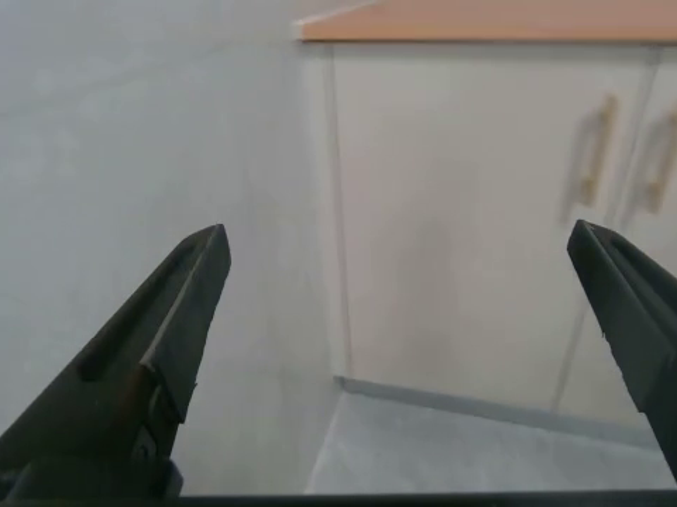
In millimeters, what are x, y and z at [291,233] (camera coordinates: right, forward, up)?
(-72, 712, 31)

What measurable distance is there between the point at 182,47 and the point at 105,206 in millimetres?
180

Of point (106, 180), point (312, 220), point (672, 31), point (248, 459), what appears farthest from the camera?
point (312, 220)

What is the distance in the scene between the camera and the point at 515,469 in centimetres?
89.1

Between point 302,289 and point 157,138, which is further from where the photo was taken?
point 302,289

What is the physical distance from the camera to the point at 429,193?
689 mm

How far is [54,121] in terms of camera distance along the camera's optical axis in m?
0.336

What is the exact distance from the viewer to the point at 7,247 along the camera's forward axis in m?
0.309

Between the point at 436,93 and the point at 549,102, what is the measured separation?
0.475ft

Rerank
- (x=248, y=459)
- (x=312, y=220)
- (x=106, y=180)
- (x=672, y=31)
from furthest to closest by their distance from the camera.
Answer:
(x=312, y=220) → (x=248, y=459) → (x=672, y=31) → (x=106, y=180)

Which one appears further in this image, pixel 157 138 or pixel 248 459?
pixel 248 459

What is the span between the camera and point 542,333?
0.766 m

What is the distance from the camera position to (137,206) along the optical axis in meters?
0.424

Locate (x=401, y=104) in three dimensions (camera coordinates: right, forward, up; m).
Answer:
(0.086, 0.634, 0.205)

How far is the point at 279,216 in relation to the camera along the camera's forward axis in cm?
67.3

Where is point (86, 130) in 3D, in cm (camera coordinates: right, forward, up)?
(-19.3, 36.7, 9.5)

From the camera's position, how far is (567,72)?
55.2cm

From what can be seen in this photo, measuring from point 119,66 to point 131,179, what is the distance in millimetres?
92

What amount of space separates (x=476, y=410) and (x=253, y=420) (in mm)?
547

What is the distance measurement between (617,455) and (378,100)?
0.845m

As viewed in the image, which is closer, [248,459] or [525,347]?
[248,459]

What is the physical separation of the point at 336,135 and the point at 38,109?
421 mm

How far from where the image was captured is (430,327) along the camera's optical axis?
0.827 metres
